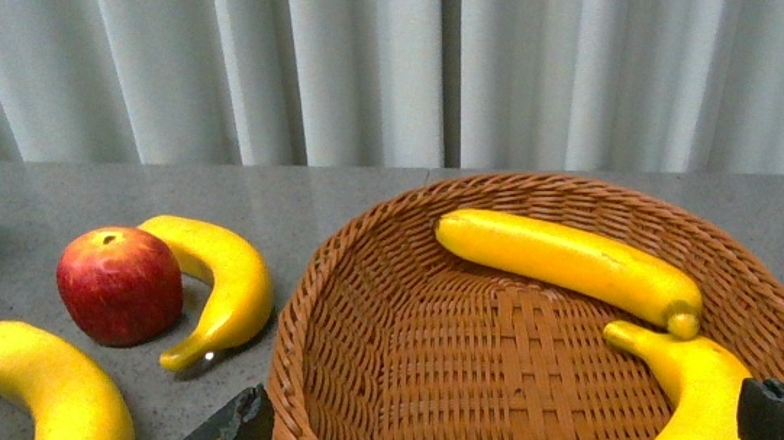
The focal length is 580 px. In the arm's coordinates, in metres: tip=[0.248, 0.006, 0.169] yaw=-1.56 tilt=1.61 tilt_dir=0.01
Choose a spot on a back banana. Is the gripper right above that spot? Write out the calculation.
Back banana: pixel (564, 261)
Spot straight below the gripper: below the picture
Offset right in the picture: about 0.069 m
Offset up in the picture: about 0.252 m
Picture right, in the arm's axes = (cos(yaw), sin(yaw)) = (cos(-1.56), sin(-1.56)) = (0.011, -1.000)
Picture up, in the arm's axes = (-sin(yaw), cos(yaw)) = (1.000, 0.011)
Move = offset right * picture right + offset up * picture up = 0.069 * (0.011, -1.000) + 0.252 * (1.000, 0.011) = (0.253, -0.066) m
New position = tip + move = (0.248, 0.006) + (0.253, -0.066) = (0.501, -0.060) m
Length of the move = sqrt(0.253^2 + (-0.066)^2) = 0.261 m
Lined up (within 0.02 m)? 0.261 >= 0.02, so no
